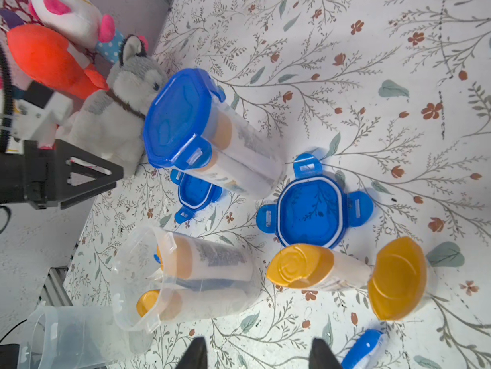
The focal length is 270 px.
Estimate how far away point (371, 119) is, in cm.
28.5
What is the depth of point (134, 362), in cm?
41.8
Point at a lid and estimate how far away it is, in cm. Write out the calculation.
Pixel: (179, 111)
Edges: (171, 166), (195, 69)
Size in the image = √((195 − 171)² + (166 − 69)²) = 100 px
Actual size ≈ 8.2 cm
Depth = focal length × actual size ÷ size in the image = 270 × 8.2 ÷ 100 = 22.1 cm
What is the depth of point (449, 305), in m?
0.211
